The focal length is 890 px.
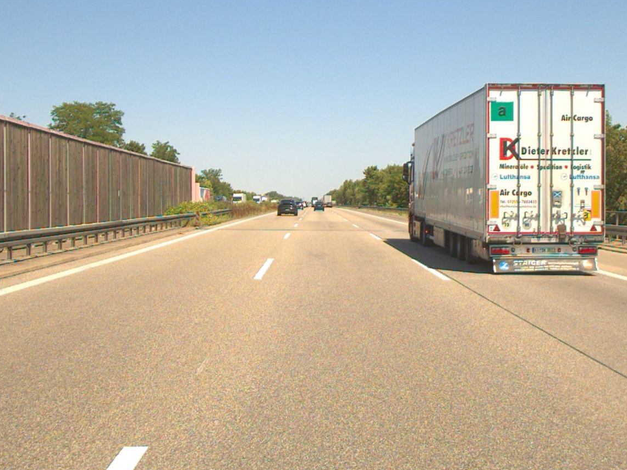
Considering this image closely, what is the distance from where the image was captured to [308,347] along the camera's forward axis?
31.3 feet

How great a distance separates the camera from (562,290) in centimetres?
1547

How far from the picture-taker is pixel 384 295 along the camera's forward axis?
14530 mm

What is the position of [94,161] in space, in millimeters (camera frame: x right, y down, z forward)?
(-7960, -2541, 32612)

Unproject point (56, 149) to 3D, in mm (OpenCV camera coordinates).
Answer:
(-7982, -2547, 27885)

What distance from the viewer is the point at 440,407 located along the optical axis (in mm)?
6799

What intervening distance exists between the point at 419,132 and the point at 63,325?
71.1ft

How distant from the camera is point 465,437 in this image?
5.91 metres

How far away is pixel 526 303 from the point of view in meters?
13.5

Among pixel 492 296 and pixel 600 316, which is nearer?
pixel 600 316

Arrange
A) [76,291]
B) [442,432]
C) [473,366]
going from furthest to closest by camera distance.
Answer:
[76,291]
[473,366]
[442,432]

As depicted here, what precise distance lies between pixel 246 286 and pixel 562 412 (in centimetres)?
991

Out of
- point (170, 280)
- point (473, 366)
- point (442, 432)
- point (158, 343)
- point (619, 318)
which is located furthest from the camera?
point (170, 280)

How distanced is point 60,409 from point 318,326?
4.77m

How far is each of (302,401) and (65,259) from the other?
15.5m

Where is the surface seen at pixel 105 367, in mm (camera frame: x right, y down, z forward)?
(-1921, 1166, 8371)

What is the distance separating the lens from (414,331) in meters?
10.5

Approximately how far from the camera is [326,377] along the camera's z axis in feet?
25.8

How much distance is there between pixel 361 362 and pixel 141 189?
34.2m

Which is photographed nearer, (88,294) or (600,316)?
(600,316)

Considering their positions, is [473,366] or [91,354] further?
[91,354]

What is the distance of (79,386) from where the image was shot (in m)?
7.49

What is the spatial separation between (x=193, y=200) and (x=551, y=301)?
155ft
